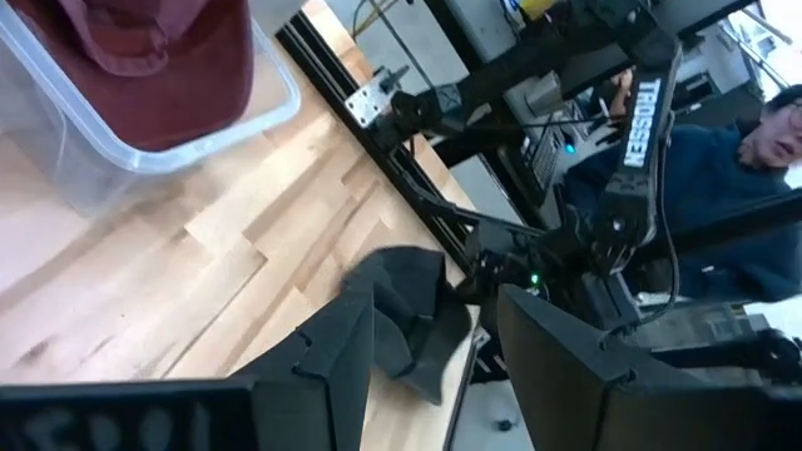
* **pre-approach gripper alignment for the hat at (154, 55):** left by 22.3 cm, up by 7.8 cm
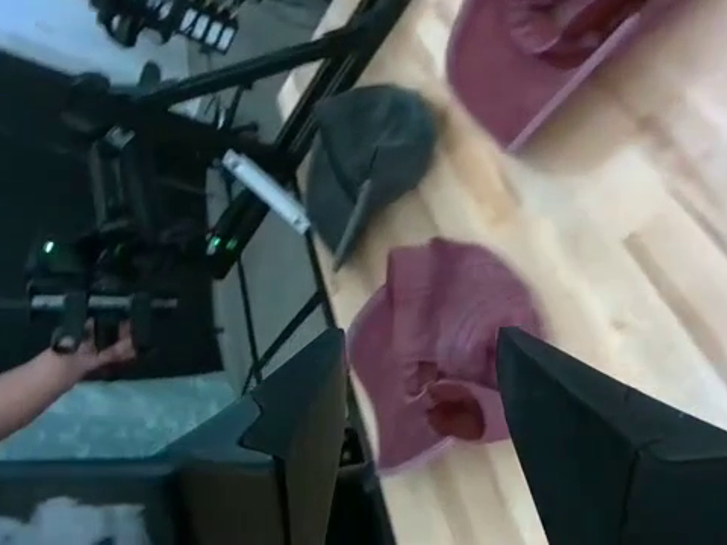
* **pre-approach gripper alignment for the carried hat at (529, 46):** right by 10.9 cm, up by 8.7 cm
